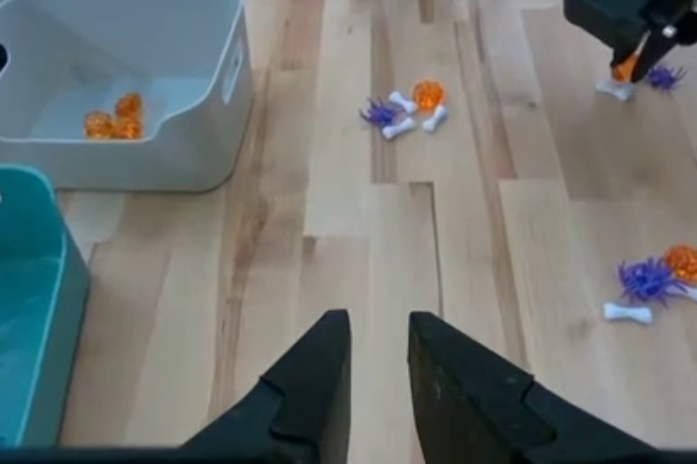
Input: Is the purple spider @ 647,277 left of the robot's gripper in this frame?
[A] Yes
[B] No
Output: B
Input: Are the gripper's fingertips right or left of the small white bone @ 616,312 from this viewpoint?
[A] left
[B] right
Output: A
